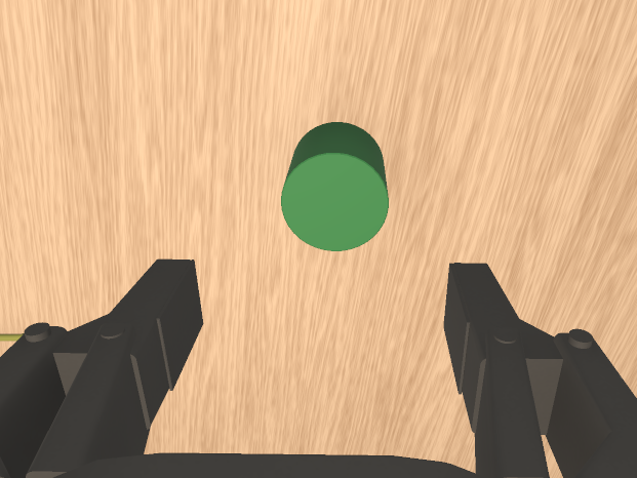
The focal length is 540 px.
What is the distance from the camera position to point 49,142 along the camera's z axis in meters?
0.24

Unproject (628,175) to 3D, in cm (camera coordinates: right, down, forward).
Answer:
(13.6, -2.8, 22.8)

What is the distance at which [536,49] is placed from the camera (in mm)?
207

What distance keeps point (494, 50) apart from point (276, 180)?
4.14 inches

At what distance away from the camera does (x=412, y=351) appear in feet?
0.92

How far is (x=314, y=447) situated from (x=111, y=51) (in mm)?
233

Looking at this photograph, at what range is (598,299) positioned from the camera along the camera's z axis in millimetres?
258

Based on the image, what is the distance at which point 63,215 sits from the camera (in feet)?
0.84

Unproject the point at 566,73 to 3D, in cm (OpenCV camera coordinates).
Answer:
(10.0, -6.7, 21.0)

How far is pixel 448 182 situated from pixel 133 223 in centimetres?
14.4

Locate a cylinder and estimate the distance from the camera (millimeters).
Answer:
(335,188), 196 millimeters

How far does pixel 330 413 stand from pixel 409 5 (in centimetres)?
21.4

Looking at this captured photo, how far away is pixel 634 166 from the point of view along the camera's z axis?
0.23 meters

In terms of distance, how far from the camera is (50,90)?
22.8 centimetres

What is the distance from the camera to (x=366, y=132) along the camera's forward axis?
225 millimetres
